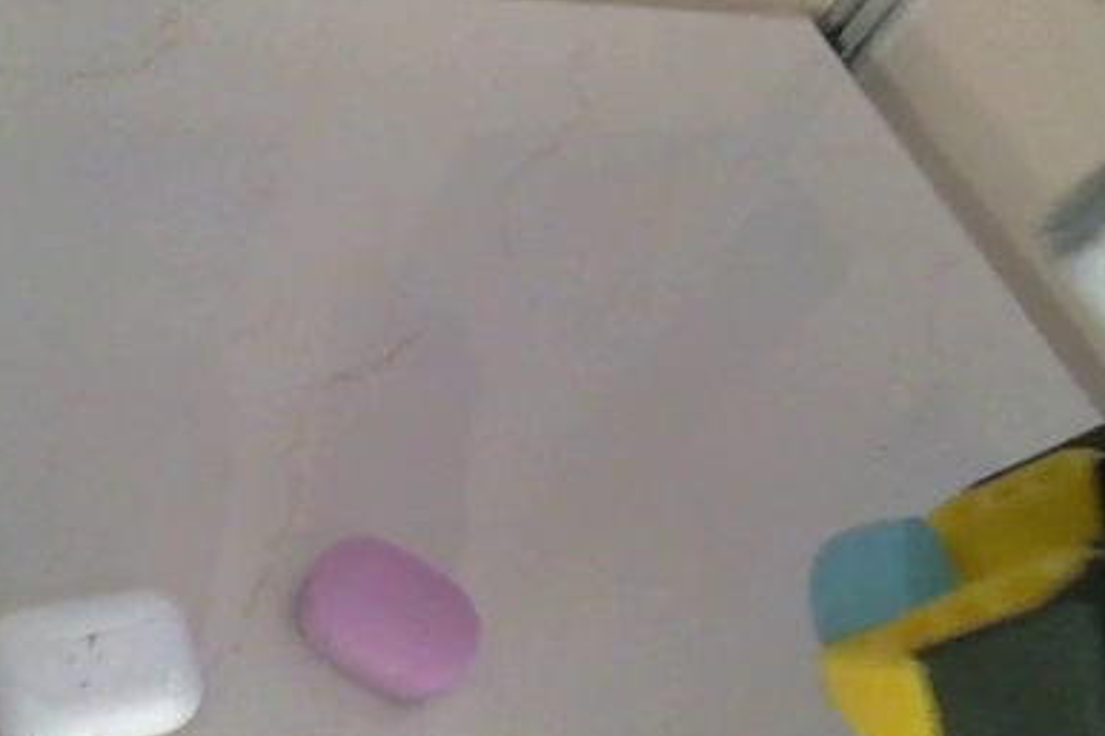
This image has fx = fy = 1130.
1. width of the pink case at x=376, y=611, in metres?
0.059
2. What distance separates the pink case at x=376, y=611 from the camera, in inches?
14.0
